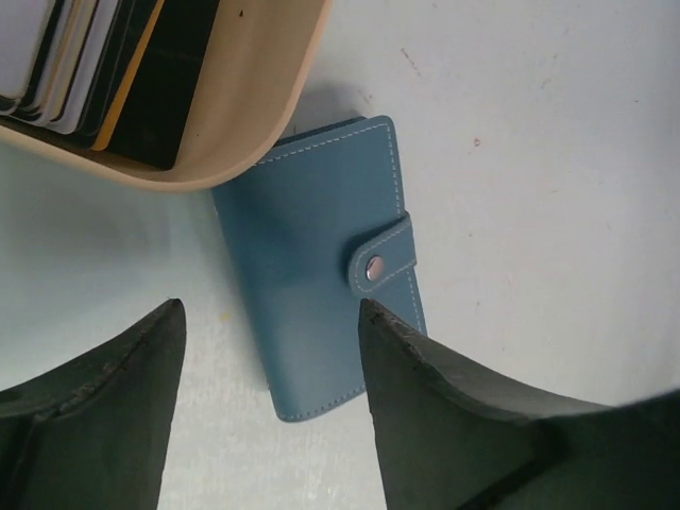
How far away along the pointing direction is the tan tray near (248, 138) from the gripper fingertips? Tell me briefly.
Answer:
Looks like 2.9 centimeters.
